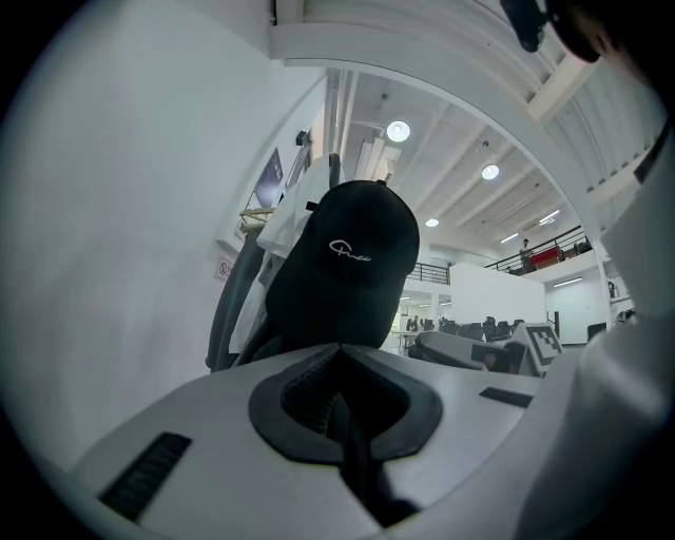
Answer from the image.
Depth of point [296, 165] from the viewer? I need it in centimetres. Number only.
258.2
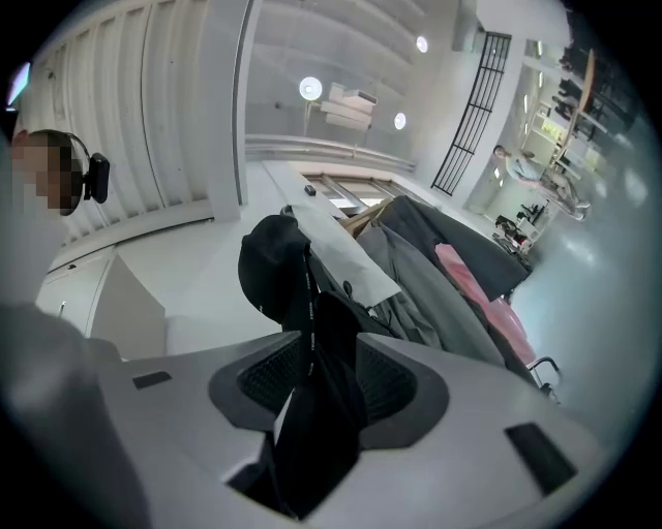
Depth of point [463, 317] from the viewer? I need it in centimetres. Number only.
26.7
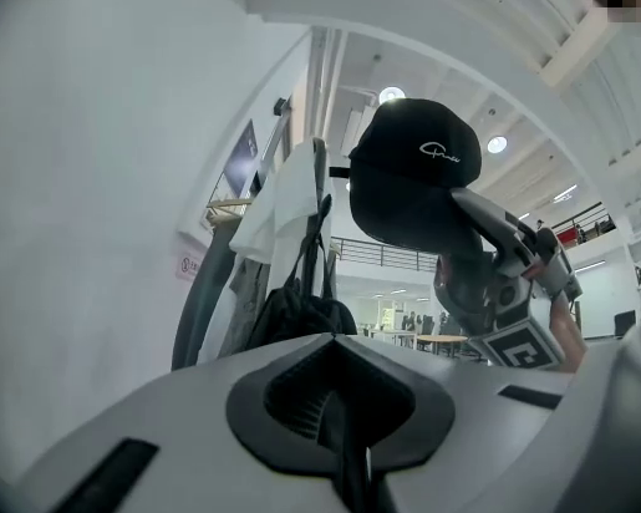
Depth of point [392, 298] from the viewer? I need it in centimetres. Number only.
646.2
